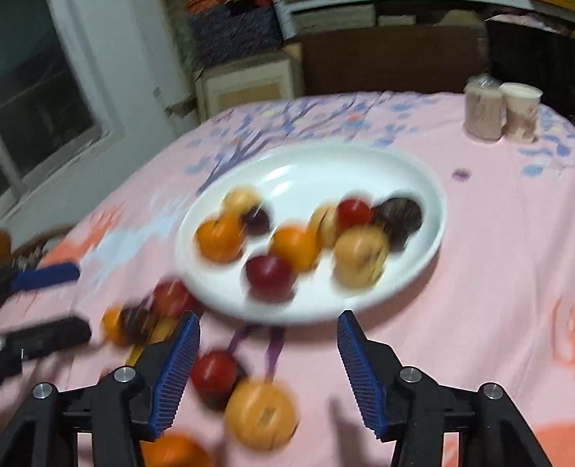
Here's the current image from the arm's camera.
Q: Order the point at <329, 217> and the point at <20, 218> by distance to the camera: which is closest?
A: the point at <329, 217>
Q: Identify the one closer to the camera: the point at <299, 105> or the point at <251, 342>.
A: the point at <251, 342>
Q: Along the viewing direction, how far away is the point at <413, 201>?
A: 24.5 cm
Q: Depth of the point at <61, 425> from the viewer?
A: 5.2 cm
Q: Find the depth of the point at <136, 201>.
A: 43.3 cm
